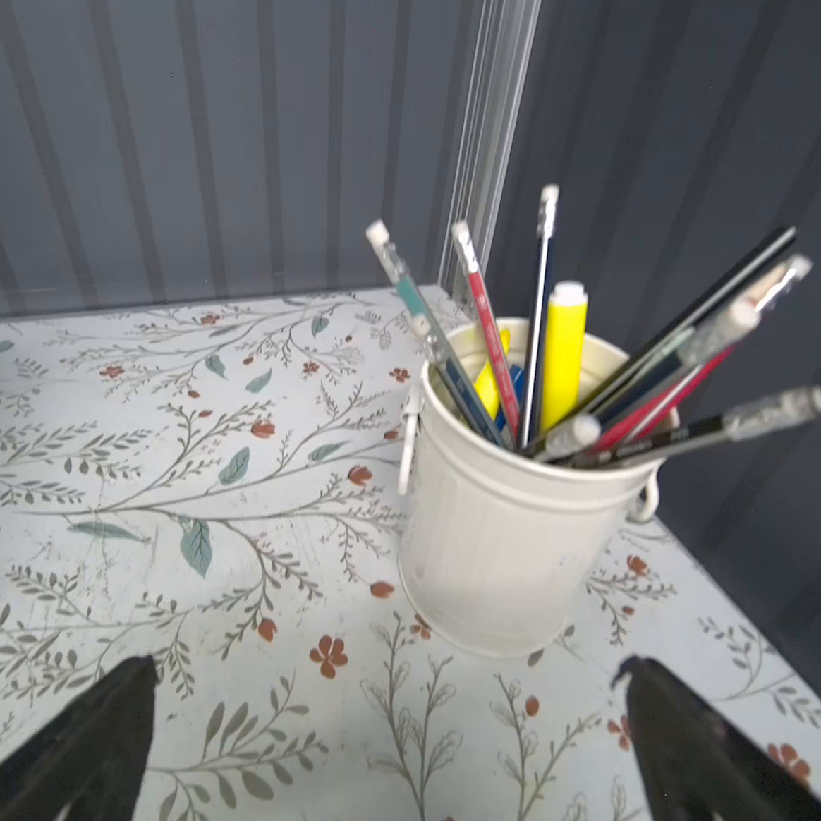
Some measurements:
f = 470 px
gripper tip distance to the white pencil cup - 91 millimeters
